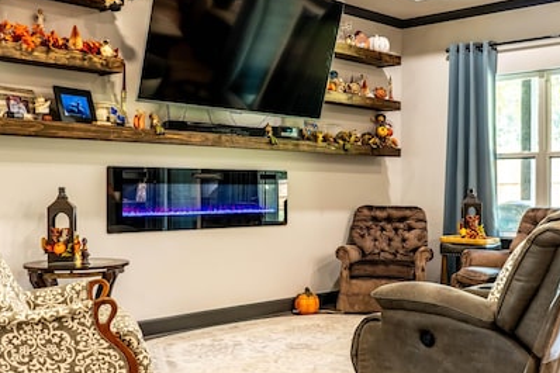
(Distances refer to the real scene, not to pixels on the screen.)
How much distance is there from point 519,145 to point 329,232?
75.0 inches

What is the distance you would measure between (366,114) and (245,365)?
343cm

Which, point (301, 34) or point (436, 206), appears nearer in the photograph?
point (301, 34)

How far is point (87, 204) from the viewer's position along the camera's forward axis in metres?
4.87

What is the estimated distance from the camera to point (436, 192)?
6.96m

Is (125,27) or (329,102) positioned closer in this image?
(125,27)

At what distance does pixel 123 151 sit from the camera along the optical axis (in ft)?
16.6

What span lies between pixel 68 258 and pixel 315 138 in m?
2.59

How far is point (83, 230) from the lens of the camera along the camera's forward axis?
15.8ft

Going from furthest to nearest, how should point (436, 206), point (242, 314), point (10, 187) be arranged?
point (436, 206) → point (242, 314) → point (10, 187)

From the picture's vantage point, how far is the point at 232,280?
5753 mm

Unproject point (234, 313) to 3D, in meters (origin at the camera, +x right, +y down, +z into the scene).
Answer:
(-0.36, 1.01, 5.72)

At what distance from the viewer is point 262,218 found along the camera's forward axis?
597 cm

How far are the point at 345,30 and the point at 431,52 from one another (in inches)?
40.2

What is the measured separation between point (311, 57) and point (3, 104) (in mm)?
2599

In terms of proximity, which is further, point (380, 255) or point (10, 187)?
point (380, 255)

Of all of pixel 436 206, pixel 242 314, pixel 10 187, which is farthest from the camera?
pixel 436 206

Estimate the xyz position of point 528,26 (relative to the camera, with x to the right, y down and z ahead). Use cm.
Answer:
(223, -144, 637)

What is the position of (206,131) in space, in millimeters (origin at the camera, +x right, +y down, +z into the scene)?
(-552, -411, 5390)

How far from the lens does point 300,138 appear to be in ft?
20.0

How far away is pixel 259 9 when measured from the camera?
18.1ft

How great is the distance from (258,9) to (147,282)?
2.22 meters

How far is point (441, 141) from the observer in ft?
22.7
